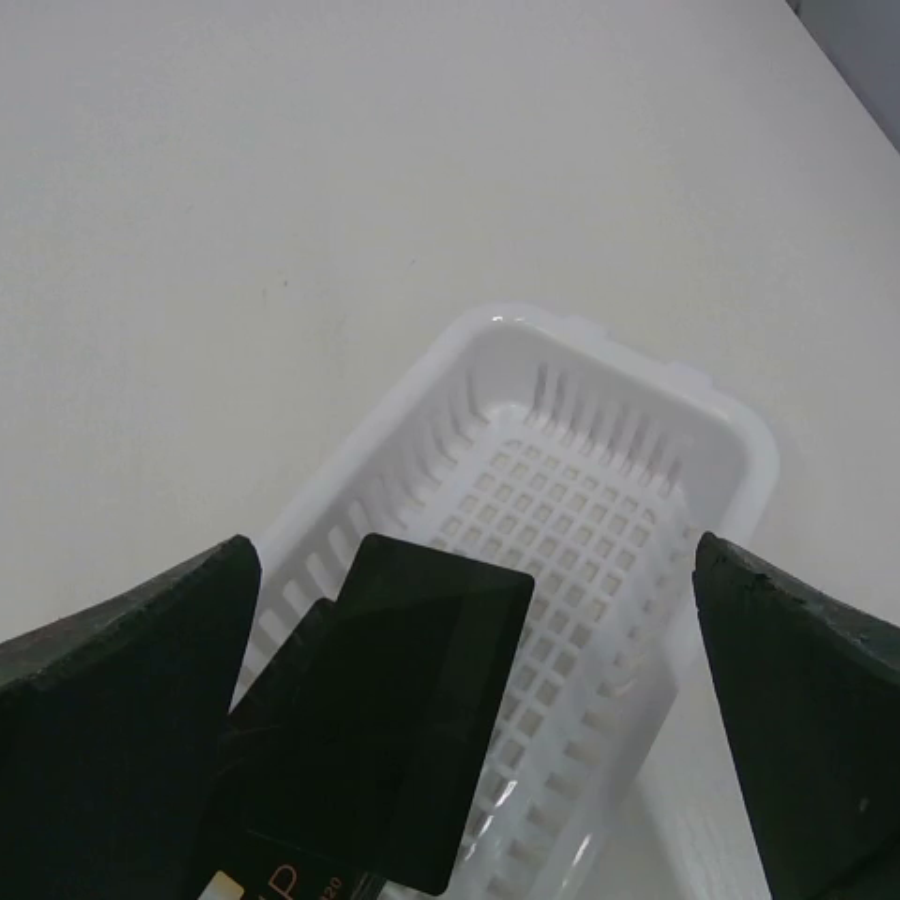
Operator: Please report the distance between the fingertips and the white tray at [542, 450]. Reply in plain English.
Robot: The gap between the jaw tips and the white tray is about 10.5 centimeters.
